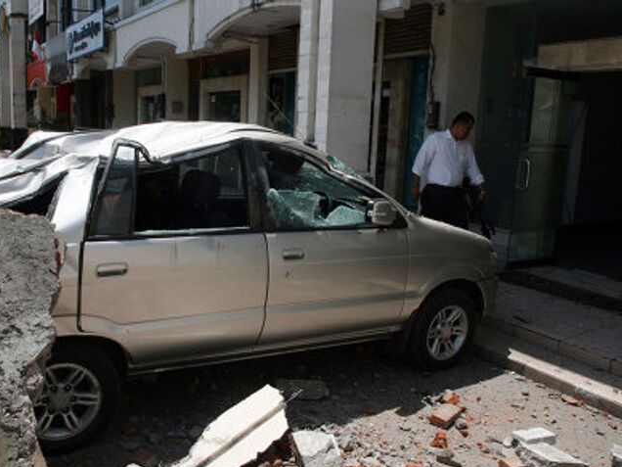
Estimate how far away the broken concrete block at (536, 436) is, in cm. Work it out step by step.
Edges: (511, 434), (556, 435)
Actual size ≈ 26.5 cm
Size in pixels = √((556 - 511)² + (435 - 434)²) = 45 px
Focal length ≈ 650 px
Distance = focal length × actual size / size in pixels = 650 × 26.5 / 45 = 382.8 cm
